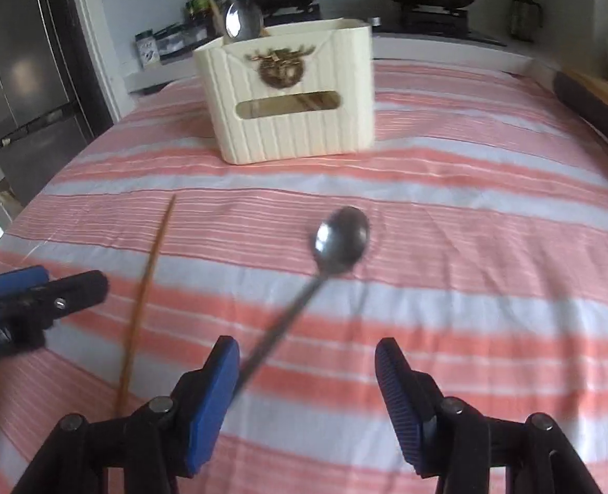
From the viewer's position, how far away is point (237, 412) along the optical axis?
0.143 meters

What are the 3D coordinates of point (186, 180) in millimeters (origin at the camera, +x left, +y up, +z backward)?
(120, 69, -309)

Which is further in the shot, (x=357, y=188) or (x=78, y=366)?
(x=357, y=188)

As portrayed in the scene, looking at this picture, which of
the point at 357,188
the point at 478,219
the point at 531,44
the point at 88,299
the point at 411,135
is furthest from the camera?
the point at 531,44

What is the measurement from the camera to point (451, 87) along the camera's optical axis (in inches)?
17.08

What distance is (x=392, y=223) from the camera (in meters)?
0.226

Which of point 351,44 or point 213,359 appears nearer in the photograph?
point 213,359

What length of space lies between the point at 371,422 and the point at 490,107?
435 mm

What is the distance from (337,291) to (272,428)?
3.48 inches

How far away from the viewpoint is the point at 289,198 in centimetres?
26.2

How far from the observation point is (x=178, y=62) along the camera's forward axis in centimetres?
66.5

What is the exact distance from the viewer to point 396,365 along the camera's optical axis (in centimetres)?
9.5

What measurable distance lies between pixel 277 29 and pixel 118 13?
692mm

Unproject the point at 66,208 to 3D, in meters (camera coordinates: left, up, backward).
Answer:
(0.299, 0.051, -0.321)

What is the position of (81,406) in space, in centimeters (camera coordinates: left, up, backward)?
(13.9, -9.8, -14.5)

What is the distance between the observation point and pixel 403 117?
35.1cm

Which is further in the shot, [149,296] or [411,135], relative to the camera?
[411,135]

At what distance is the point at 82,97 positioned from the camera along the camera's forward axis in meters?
0.688

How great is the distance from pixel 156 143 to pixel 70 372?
0.326m

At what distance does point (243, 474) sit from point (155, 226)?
215mm

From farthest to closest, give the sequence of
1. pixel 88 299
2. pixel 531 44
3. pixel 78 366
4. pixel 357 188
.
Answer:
1. pixel 531 44
2. pixel 357 188
3. pixel 78 366
4. pixel 88 299

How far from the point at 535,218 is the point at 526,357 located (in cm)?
12.8

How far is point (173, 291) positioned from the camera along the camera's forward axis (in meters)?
0.206
